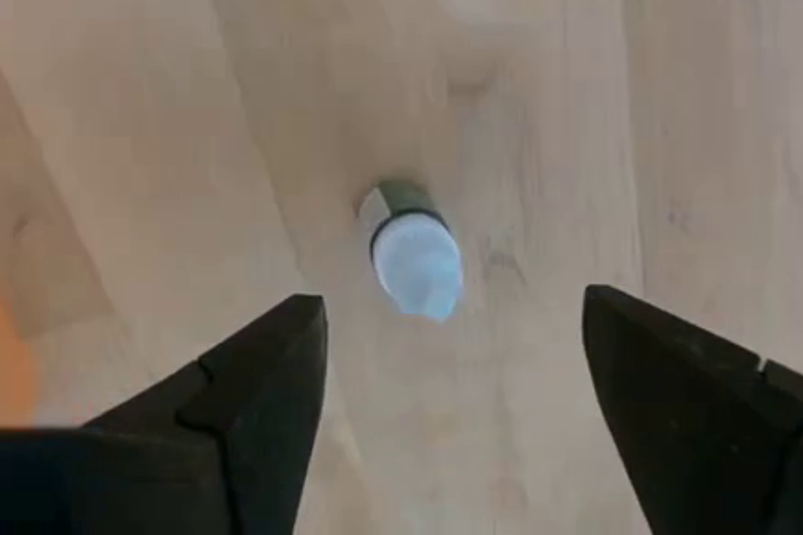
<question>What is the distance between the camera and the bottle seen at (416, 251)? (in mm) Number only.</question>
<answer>120</answer>
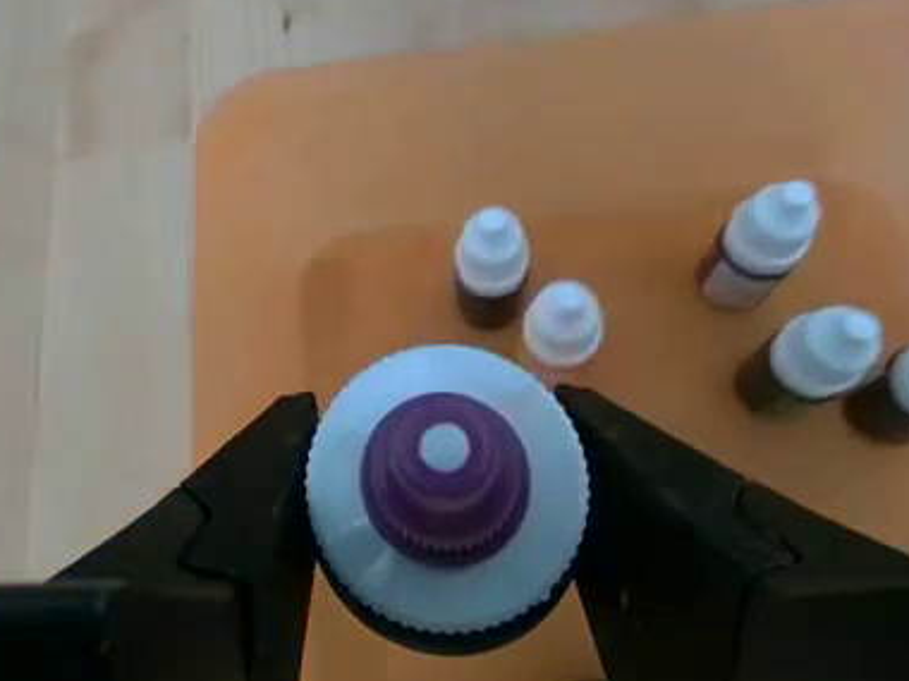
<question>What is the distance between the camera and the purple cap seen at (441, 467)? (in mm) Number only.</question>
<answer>76</answer>
